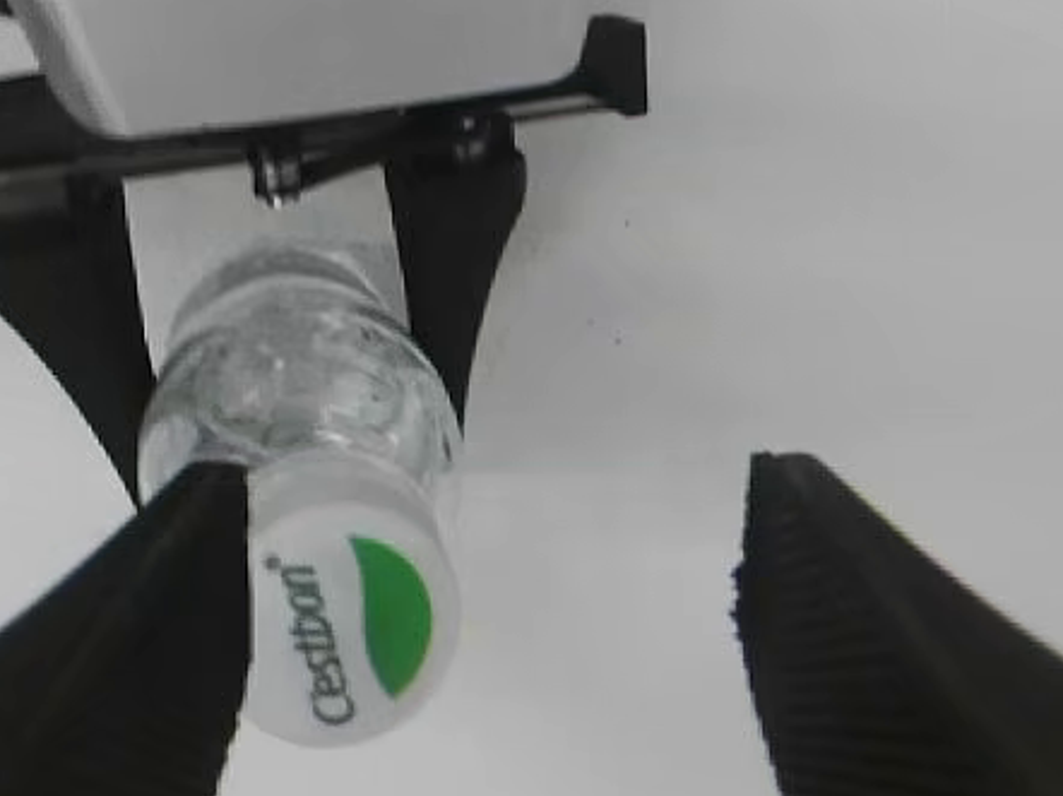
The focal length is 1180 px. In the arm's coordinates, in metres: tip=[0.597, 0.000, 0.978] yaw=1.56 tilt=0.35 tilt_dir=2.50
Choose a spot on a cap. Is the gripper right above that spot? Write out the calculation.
Cap: at (357, 633)
Spot straight below the gripper: (397, 392)
Offset right in the picture ≈ -0.013 m
Offset up in the picture ≈ -0.018 m
Picture right, in the arm's axes = (cos(yaw), sin(yaw)) = (cos(1.56), sin(1.56)) = (0.011, 1.000)
Picture up, in the arm's axes = (-sin(yaw), cos(yaw)) = (-1.000, 0.011)
Move = offset right × picture right + offset up × picture up = -0.013 × (0.011, 1.000) + (-0.018) × (-1.000, 0.011) = (0.018, -0.013) m
Goal = tip + move = (0.597, 0.000) + (0.018, -0.013) = (0.615, -0.013) m
Distance to move = √(0.018² + (-0.013)²) = 0.022 m
Lined up (within 0.02 m)? 0.022 ≥ 0.02, so no
